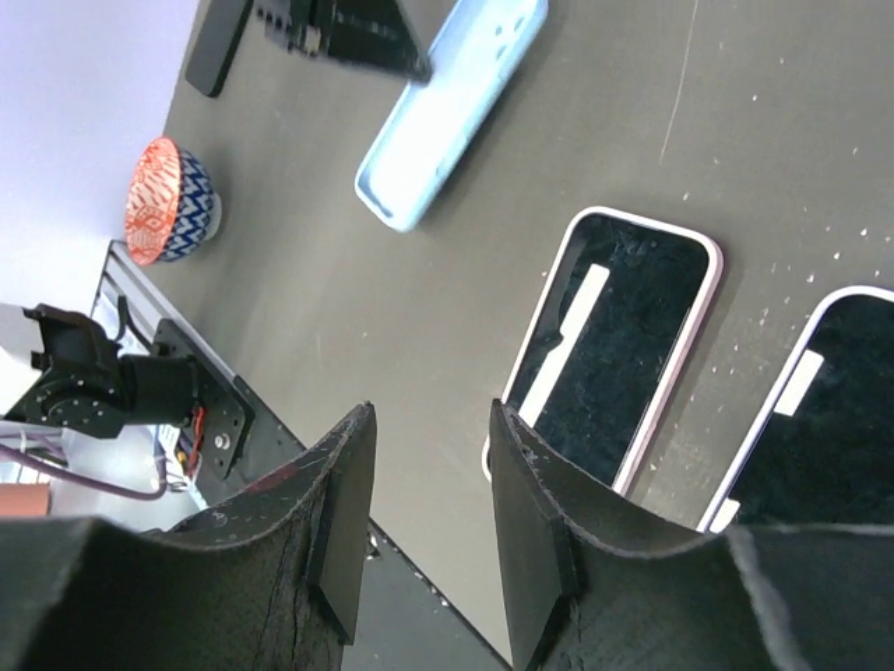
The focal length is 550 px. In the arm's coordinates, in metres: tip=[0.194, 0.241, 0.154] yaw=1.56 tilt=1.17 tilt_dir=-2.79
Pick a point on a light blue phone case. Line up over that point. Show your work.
Light blue phone case: pixel (485, 35)
Where the gripper would land: (619, 422)
Error right in the picture ≈ -0.067 m
Error up in the picture ≈ 0.227 m
Picture right, in the arm's axes = (cos(yaw), sin(yaw)) = (cos(1.56), sin(1.56)) = (0.011, 1.000)
Picture up, in the arm's axes = (-sin(yaw), cos(yaw)) = (-1.000, 0.011)
Move = error right * picture right + error up * picture up = -0.067 * (0.011, 1.000) + 0.227 * (-1.000, 0.011) = (-0.228, -0.065) m
New position = tip + move = (0.194, 0.241) + (-0.228, -0.065) = (-0.034, 0.176) m
Distance to move = sqrt((-0.228)^2 + (-0.065)^2) = 0.237 m
Lined up before moving (within 0.02 m)? 0.237 >= 0.02, so no
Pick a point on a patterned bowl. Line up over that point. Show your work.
Patterned bowl: pixel (172, 215)
Where the gripper would land: (619, 422)
Error right in the picture ≈ -0.364 m
Error up in the picture ≈ 0.175 m
Picture right, in the arm's axes = (cos(yaw), sin(yaw)) = (cos(1.56), sin(1.56)) = (0.011, 1.000)
Picture up, in the arm's axes = (-sin(yaw), cos(yaw)) = (-1.000, 0.011)
Move = error right * picture right + error up * picture up = -0.364 * (0.011, 1.000) + 0.175 * (-1.000, 0.011) = (-0.179, -0.362) m
New position = tip + move = (0.194, 0.241) + (-0.179, -0.362) = (0.015, -0.121) m
Distance to move = sqrt((-0.179)^2 + (-0.362)^2) = 0.404 m
Lined up before moving (within 0.02 m)? 0.404 >= 0.02, so no
